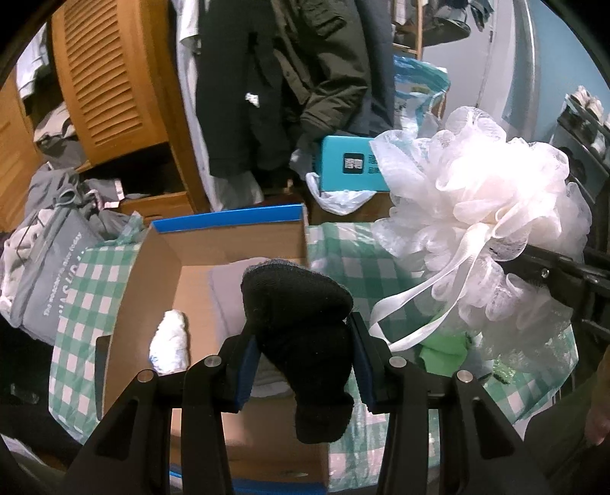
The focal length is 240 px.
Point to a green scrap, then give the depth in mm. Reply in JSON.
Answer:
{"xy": [442, 350], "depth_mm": 255}

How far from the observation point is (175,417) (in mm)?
217

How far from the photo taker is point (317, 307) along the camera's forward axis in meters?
0.098

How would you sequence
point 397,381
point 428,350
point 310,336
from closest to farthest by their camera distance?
point 397,381
point 310,336
point 428,350

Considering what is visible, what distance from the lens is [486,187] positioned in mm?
74

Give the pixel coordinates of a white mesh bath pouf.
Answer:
(480, 225)

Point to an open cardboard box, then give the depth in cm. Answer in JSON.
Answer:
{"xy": [198, 251], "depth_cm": 33.6}

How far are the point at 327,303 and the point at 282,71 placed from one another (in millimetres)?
555

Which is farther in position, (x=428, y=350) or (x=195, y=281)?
(x=195, y=281)

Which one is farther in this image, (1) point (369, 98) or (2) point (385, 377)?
(1) point (369, 98)

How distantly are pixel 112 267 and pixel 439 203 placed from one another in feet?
1.729

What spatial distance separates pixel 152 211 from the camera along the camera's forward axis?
2.458ft

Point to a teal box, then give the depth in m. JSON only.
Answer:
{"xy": [347, 170], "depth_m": 0.510}

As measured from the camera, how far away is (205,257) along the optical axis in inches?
13.66

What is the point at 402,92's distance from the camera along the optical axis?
42.6 cm

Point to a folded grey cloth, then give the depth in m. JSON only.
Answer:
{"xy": [229, 289], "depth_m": 0.310}

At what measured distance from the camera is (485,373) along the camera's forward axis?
0.663 feet

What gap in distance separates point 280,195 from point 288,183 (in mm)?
92

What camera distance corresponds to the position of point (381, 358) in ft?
0.260

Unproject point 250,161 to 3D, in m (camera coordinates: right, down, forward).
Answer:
(-0.136, -0.242, 0.548)

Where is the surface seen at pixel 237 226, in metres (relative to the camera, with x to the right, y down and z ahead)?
(-0.087, -0.040, 0.297)

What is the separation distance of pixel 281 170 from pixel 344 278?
2.076 feet

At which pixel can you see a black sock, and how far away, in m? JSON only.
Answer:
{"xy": [301, 335], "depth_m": 0.093}
